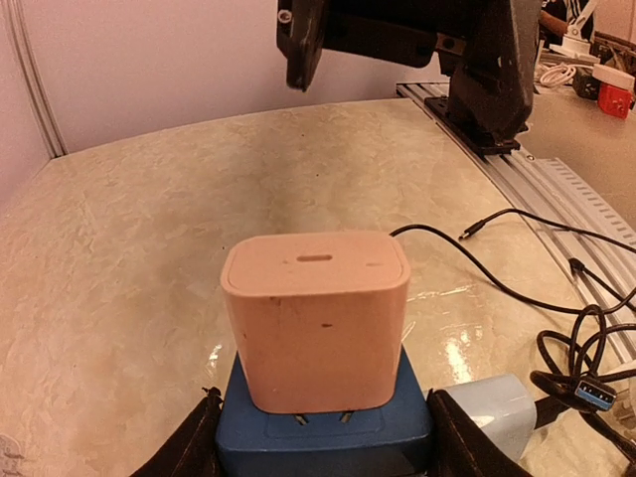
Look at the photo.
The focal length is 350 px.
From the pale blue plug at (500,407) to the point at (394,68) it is sixty-five centimetres.
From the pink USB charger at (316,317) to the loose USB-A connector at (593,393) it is fourteen centimetres.
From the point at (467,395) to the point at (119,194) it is forty-four centimetres.
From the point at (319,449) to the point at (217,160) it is forty-one centimetres.
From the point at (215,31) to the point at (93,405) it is fifty-nine centimetres.
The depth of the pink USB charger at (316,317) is seven centimetres.
